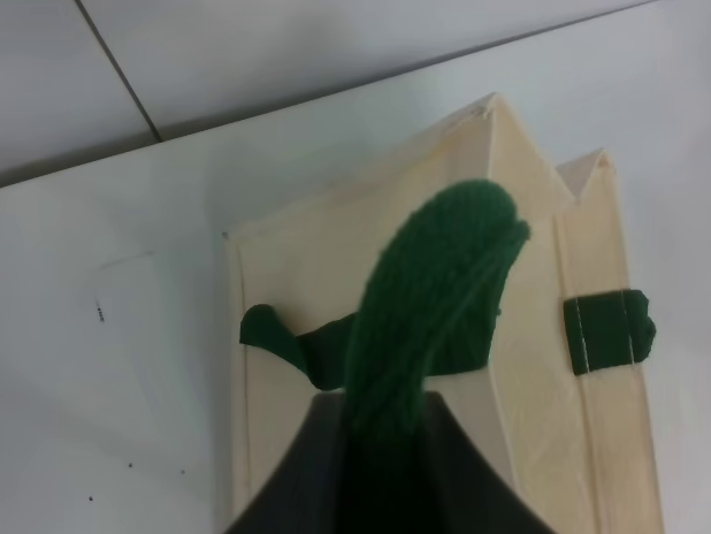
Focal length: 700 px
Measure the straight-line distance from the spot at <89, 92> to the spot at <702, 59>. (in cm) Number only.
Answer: 42.6
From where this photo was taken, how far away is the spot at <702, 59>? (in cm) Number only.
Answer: 51.6
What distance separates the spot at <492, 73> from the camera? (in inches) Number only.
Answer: 20.0
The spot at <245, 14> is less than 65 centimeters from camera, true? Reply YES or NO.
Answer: YES
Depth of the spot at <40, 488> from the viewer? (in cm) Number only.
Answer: 43.8
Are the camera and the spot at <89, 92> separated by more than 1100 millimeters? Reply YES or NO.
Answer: NO
